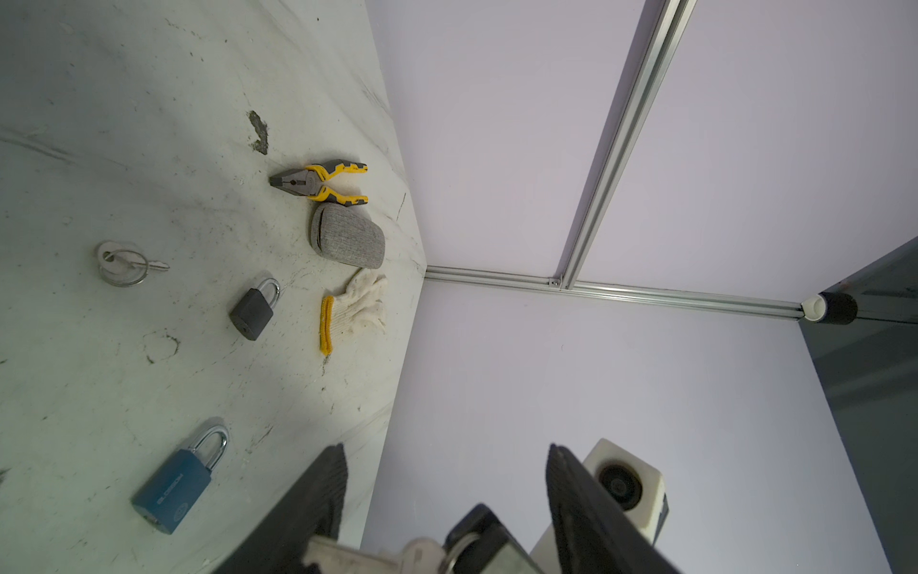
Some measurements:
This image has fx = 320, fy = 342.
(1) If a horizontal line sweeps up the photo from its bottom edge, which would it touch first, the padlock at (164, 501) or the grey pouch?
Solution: the padlock
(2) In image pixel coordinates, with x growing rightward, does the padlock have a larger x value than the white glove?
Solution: no
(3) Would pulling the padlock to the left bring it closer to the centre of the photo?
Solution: no
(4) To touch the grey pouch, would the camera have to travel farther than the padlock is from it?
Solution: yes
